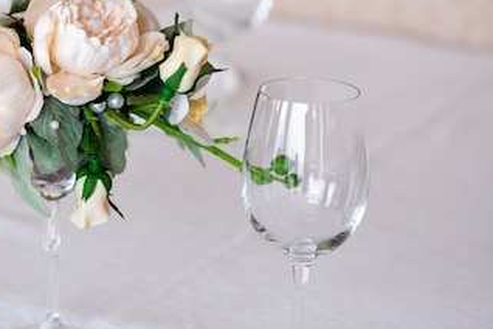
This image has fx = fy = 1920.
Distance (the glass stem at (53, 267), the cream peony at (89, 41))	0.21 m.
